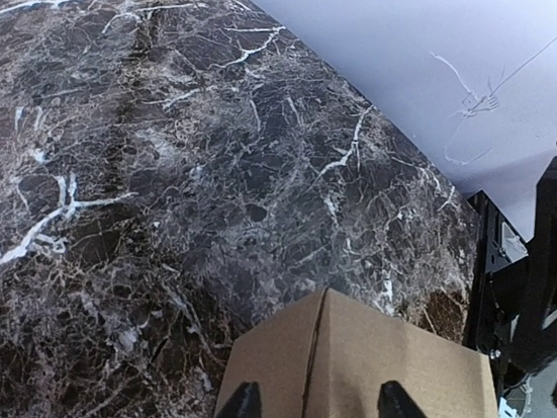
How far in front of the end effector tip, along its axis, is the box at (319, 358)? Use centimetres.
2.1
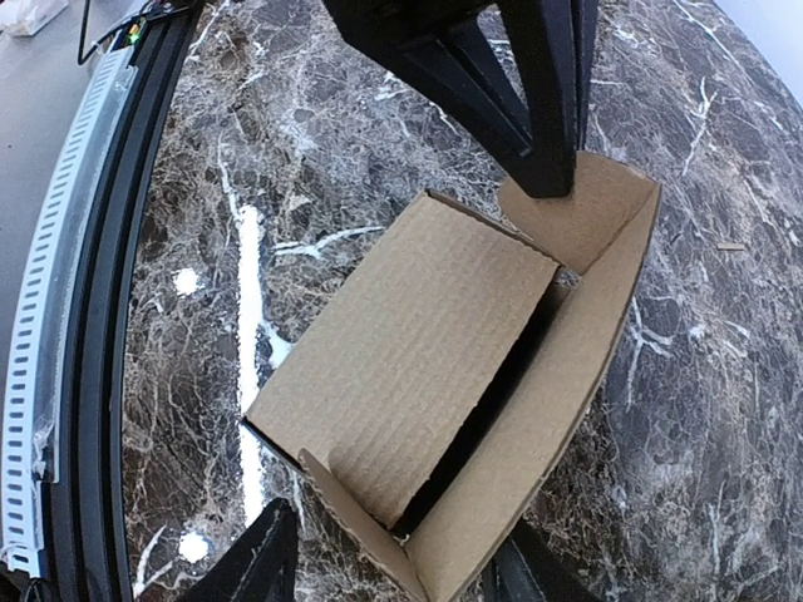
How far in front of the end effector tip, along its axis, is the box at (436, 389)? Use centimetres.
4.0
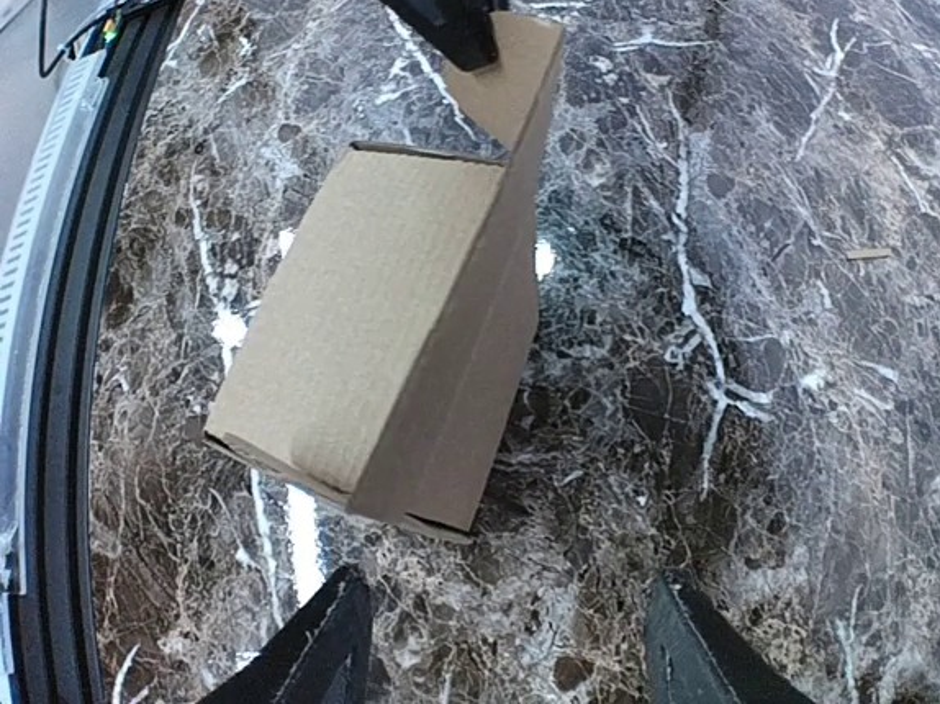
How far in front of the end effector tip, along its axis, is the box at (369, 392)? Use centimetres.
5.2
